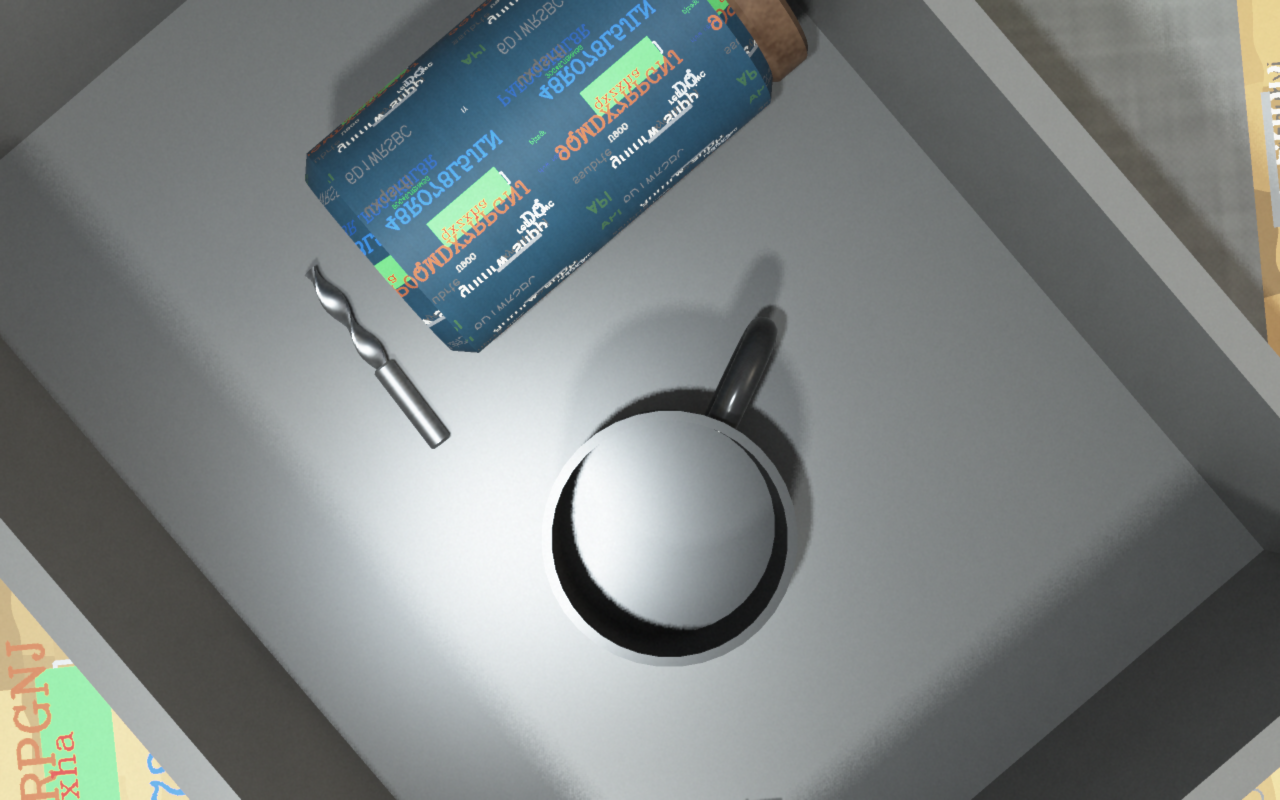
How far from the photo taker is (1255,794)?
0.807 m

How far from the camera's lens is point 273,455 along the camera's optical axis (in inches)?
31.66

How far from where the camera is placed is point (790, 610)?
804 mm

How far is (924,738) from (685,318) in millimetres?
164

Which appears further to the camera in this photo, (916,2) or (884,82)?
(884,82)

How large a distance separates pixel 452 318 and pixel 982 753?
24.0cm

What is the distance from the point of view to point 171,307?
80.4cm

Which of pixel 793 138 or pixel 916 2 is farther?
pixel 793 138

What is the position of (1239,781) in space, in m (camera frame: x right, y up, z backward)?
(0.161, -0.103, -0.637)

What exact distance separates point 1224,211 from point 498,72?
26.0 cm

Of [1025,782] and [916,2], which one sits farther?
[1025,782]

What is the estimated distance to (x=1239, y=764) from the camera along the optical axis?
2.090 ft

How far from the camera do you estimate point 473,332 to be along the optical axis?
73.3 cm

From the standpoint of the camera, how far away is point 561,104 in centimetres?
71.2

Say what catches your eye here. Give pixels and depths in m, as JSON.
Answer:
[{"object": "mug", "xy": [674, 527], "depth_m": 0.800}]

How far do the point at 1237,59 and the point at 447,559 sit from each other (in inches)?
12.49

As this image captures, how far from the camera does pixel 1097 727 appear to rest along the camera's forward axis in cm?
76.4

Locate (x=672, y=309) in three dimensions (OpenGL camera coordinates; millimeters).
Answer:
(11, 31, -804)
